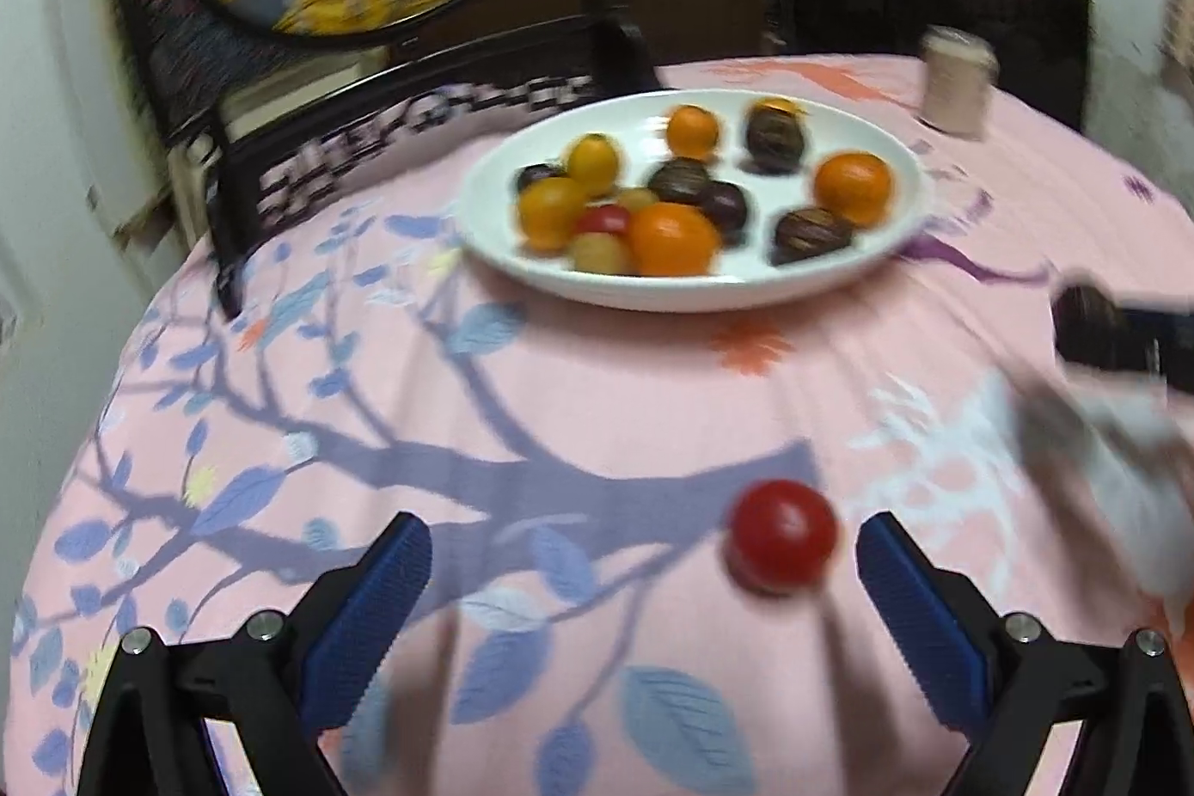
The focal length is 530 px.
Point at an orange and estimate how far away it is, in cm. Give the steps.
Position in the image: (672, 240)
Edge pixels: (627, 239), (720, 239)
Span in pixels = 720 − 627 = 93 px
Physical span ≈ 3.8 cm
Depth = focal length × physical span / span in pixels = 530 × 3.8 / 93 = 21.7 cm
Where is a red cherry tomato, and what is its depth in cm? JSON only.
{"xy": [781, 527], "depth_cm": 12.7}
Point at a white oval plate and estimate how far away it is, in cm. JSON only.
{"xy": [743, 278], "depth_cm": 17.7}
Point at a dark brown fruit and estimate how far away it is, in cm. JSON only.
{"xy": [805, 232], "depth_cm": 21.1}
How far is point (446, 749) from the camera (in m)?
0.107
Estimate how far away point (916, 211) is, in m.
0.204
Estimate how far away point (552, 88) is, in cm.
40.5
